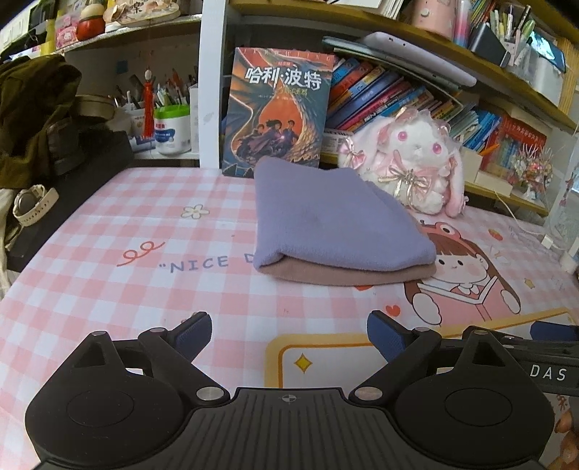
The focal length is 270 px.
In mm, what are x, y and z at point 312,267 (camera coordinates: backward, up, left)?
(-252, -17, -20)

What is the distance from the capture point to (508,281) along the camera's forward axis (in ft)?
1.010

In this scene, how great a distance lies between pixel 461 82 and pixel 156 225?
1.842ft

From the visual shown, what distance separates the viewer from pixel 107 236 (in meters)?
0.289

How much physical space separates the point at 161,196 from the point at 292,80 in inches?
10.73

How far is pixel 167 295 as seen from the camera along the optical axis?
23.5 centimetres

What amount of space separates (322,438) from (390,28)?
52.2 cm

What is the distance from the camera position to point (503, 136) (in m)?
0.464

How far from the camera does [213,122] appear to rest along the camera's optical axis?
416 mm

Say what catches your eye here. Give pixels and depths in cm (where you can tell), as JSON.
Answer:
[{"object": "watch", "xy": [33, 206]}, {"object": "pink checked desk mat", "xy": [109, 275], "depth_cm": 24.2}, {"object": "book", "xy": [279, 112], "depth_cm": 39.0}, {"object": "folded purple cloth", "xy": [333, 224], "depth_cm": 27.5}, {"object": "folded tan-pink cloth", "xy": [347, 277], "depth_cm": 26.3}, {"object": "dark bag", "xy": [36, 116]}]

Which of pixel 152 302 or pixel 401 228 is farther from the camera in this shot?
pixel 401 228

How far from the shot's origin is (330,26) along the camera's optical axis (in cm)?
39.5

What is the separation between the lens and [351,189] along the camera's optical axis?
1.117 feet

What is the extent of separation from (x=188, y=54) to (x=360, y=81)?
1.498 feet

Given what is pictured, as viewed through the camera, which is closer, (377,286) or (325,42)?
(377,286)

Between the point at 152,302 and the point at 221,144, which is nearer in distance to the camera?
the point at 152,302

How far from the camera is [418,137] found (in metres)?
0.373

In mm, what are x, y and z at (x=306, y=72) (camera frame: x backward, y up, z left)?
(-356, 277, -25)
